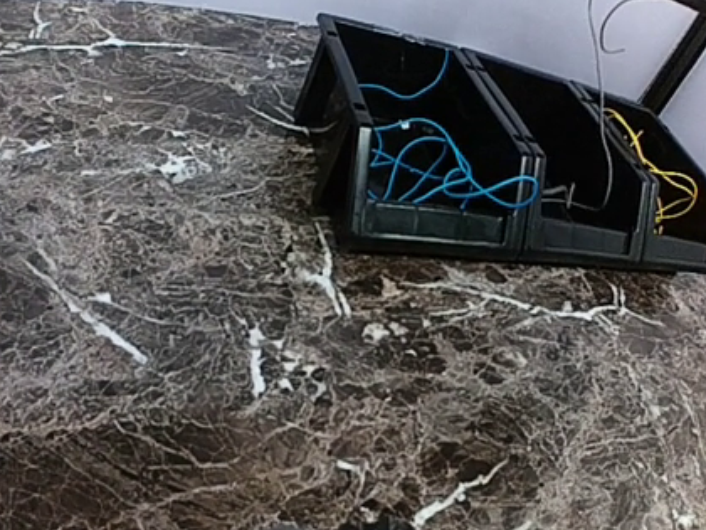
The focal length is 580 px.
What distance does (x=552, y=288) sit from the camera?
39.5 cm

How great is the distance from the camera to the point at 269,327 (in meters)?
0.292

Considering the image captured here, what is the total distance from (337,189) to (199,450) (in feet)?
0.590

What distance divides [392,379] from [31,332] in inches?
7.13

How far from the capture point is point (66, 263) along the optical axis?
0.272 metres

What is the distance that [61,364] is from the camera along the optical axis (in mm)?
236

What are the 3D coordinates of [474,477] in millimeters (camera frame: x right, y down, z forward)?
(60, 106, 271)

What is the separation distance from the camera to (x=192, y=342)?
270 millimetres

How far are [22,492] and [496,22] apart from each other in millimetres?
684

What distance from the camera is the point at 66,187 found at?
1.000 ft

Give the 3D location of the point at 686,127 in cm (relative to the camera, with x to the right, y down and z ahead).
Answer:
(53.6, -21.7, 80.2)

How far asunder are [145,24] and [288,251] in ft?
0.906

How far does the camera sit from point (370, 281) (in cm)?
33.8

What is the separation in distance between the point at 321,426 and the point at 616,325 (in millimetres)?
246

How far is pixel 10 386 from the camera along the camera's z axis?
219mm

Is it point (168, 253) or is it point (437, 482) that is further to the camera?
point (168, 253)

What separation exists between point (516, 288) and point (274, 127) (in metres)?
0.207

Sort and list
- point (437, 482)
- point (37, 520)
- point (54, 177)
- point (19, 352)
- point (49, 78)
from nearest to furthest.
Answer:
1. point (37, 520)
2. point (19, 352)
3. point (437, 482)
4. point (54, 177)
5. point (49, 78)

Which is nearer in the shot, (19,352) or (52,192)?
(19,352)

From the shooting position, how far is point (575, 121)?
456 millimetres

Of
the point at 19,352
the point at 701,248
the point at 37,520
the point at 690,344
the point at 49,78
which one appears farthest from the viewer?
the point at 701,248

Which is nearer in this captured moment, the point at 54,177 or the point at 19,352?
the point at 19,352

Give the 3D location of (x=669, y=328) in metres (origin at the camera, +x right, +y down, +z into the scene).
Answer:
(0.254, 0.053, 0.414)
